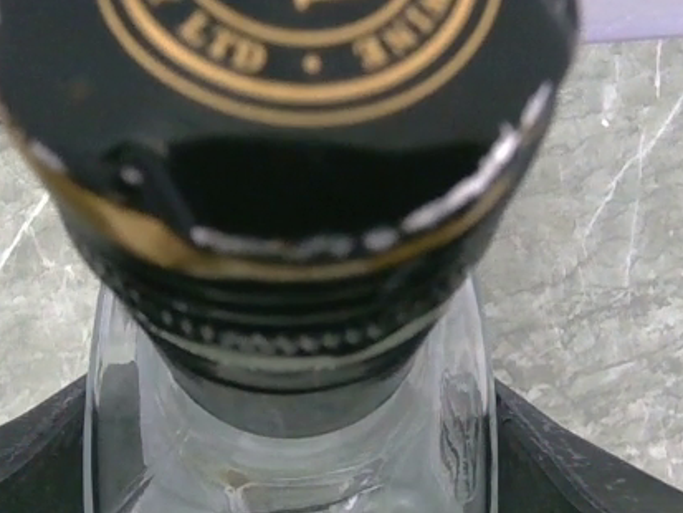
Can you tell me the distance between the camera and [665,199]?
0.36 m

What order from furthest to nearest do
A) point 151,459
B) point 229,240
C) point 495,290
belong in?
point 495,290 > point 151,459 > point 229,240

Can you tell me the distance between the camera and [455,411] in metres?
0.13

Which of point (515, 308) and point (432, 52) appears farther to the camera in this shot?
point (515, 308)

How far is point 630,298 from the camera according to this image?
0.35 m

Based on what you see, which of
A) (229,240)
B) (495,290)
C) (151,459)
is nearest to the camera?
(229,240)

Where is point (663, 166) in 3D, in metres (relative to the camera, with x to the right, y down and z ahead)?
(0.163, -0.045, 0.365)

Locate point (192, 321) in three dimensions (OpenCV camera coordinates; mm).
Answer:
(-14, 6, 68)

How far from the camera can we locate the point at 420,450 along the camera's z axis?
0.426ft

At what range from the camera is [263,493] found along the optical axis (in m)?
0.13

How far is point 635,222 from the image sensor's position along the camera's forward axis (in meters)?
0.36

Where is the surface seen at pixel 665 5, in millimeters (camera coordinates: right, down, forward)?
(158, -122, 355)

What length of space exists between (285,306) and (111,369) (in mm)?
75

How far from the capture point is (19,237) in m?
0.31

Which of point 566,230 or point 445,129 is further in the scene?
point 566,230

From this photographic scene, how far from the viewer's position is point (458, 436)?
5.15 inches

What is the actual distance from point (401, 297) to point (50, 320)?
0.27m

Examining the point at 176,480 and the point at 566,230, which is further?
the point at 566,230

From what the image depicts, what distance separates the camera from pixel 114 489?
115 millimetres

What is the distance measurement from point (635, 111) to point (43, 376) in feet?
1.02

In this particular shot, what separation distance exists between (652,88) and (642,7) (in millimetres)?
42

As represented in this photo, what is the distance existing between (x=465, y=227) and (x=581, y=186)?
0.32m
